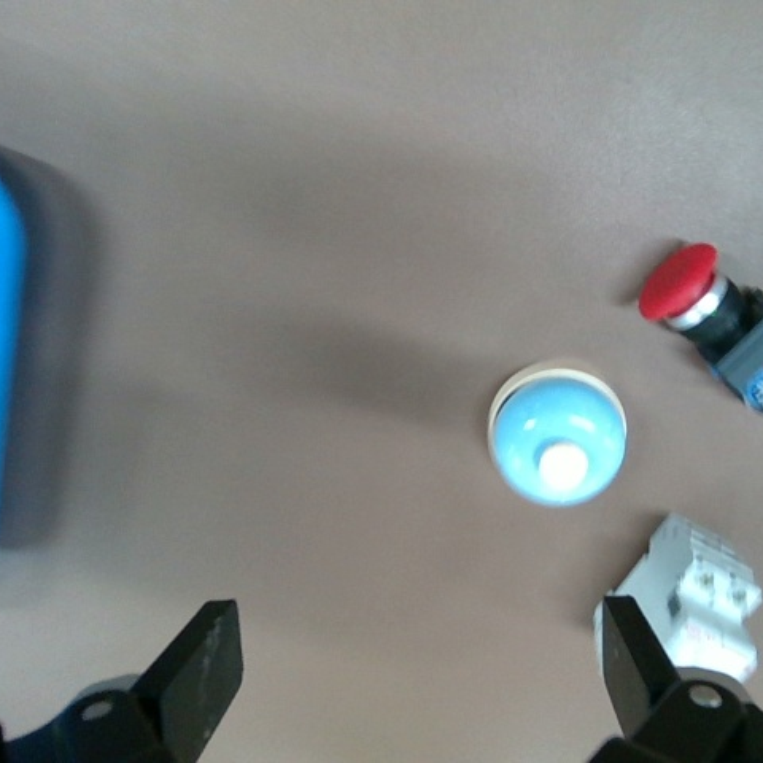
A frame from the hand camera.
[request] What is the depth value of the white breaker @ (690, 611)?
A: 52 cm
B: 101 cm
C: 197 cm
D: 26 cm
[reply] D: 26 cm
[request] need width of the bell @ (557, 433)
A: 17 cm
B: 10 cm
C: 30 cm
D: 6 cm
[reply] D: 6 cm
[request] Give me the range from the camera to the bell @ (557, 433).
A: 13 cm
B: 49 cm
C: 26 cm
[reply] C: 26 cm
